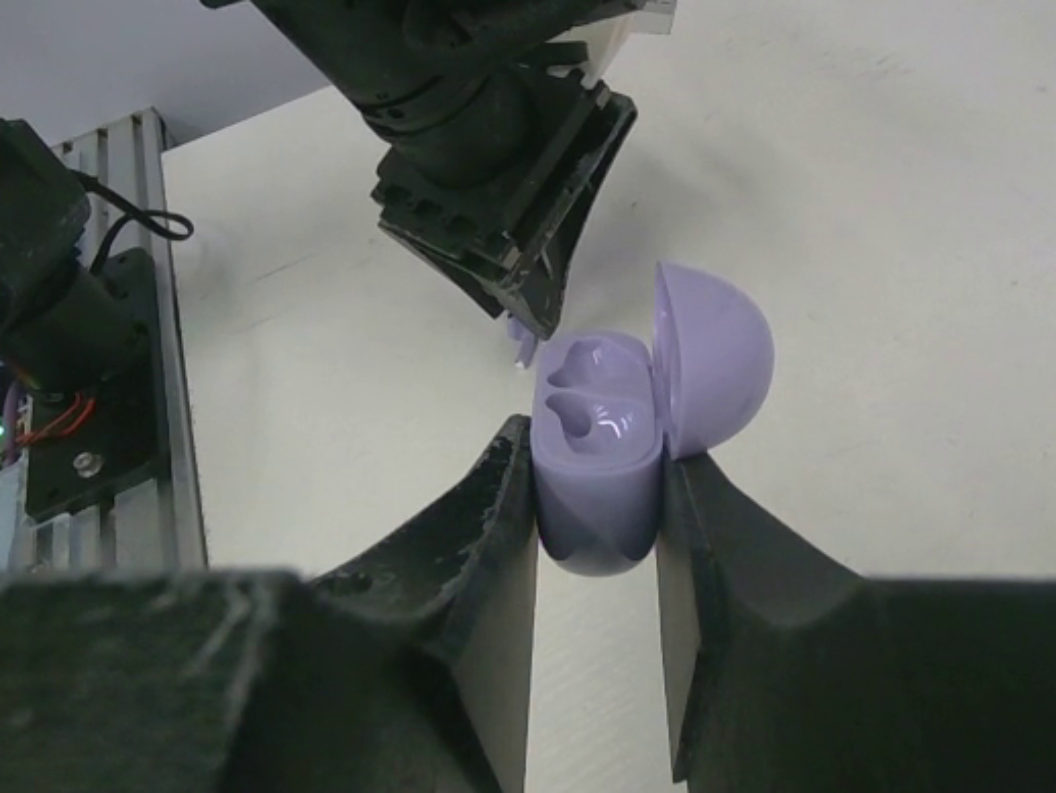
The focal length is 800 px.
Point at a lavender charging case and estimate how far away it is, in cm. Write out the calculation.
Pixel: (612, 408)
Opposite edges: (539, 525), (725, 282)
Apparent span = √((725 − 539)² + (525 − 282)²) = 306 px
True span ≈ 4.7 cm
Distance = focal length × true span ÷ apparent span = 800 × 4.7 ÷ 306 = 12.3 cm
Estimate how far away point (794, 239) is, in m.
0.428
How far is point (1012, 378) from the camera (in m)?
0.347
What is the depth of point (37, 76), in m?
0.623
